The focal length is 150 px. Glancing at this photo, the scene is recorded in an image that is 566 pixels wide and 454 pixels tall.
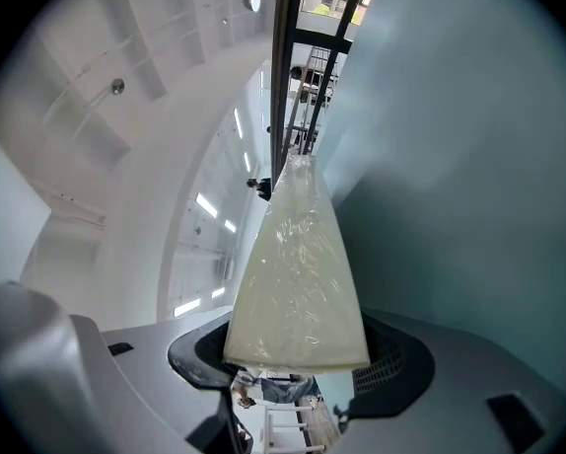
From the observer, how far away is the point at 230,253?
243.62 inches

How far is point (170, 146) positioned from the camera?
5.320 ft

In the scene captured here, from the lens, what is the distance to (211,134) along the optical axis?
1.84 metres

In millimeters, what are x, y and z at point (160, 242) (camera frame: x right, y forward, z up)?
(-1324, 1371, -150)

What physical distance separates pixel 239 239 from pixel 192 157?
4988 mm

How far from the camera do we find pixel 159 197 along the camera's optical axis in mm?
1472

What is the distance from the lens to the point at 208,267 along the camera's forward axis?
467.7cm

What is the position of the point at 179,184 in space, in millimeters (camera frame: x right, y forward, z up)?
(-1191, 1530, 498)

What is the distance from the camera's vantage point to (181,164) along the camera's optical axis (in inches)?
62.37

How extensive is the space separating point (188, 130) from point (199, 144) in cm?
35.8

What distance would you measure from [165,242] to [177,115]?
6.240 feet

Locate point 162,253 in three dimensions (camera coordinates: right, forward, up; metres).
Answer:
(-1.287, 1.351, -0.262)

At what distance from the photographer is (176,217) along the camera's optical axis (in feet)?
4.98

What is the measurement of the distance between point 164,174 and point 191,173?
0.35m

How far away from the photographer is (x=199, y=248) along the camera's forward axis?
4.07 m

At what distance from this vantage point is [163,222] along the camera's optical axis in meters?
1.42
